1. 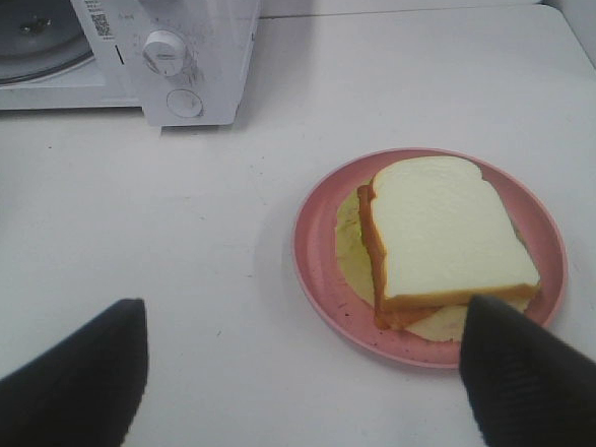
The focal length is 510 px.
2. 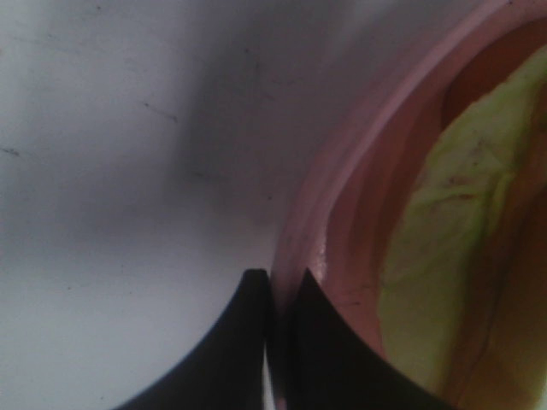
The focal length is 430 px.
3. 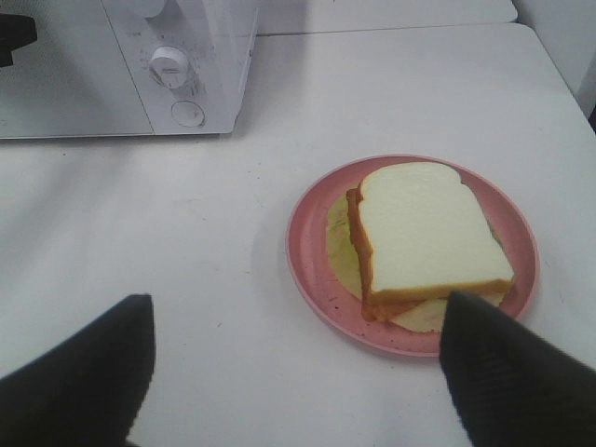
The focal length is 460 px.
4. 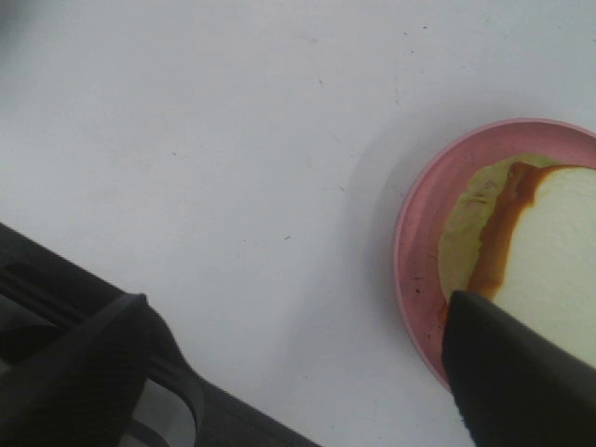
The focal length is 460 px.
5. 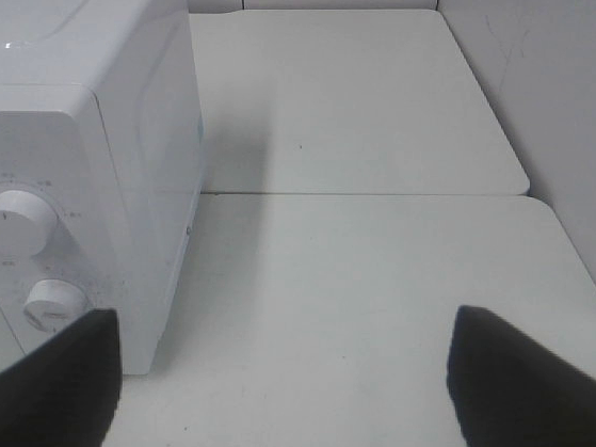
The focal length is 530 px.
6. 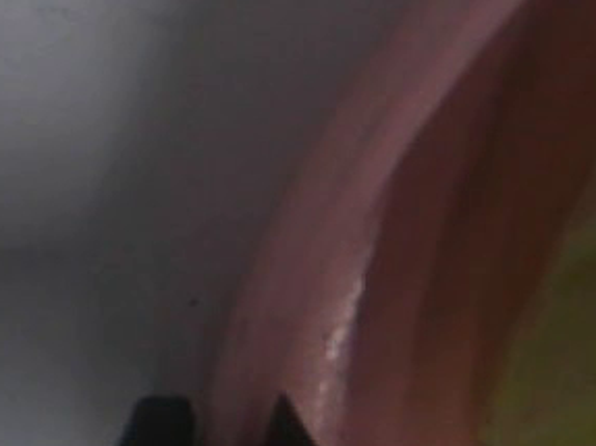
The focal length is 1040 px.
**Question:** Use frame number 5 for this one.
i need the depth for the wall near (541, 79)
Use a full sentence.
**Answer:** The camera is separated from the wall near (541, 79) by 623 mm.

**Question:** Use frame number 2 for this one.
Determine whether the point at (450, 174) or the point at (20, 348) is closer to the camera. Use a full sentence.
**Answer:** In the comparison between the point at (450, 174) and the point at (20, 348), the closer to the camera is the point at (450, 174).

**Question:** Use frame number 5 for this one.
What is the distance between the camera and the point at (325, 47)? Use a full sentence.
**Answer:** The depth of the point at (325, 47) is 924 mm.

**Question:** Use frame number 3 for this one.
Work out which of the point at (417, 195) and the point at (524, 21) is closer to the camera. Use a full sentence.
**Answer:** Checking the point at (417, 195) against the point at (524, 21), the one with less depth is the point at (417, 195).

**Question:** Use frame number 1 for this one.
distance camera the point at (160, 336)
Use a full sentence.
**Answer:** The depth of the point at (160, 336) is 401 mm.

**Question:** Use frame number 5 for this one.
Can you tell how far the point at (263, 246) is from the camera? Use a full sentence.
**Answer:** Measured from the camera, the point at (263, 246) is 554 mm away.

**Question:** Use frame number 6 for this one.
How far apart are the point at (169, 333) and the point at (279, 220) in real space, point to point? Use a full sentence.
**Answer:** As the crow flies, the point at (169, 333) to the point at (279, 220) is 20 mm.

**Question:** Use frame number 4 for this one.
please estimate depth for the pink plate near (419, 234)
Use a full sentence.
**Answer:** The depth of the pink plate near (419, 234) is 339 mm.

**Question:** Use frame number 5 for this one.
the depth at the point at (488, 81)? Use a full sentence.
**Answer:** The camera sees the point at (488, 81) at a depth of 779 mm.

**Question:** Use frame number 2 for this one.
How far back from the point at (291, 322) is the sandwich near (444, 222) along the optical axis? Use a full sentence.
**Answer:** The difference in camera distance, the sandwich near (444, 222) minus the point at (291, 322), is 28 mm.

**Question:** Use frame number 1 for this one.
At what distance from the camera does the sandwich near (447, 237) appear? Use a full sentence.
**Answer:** The depth of the sandwich near (447, 237) is 373 mm.

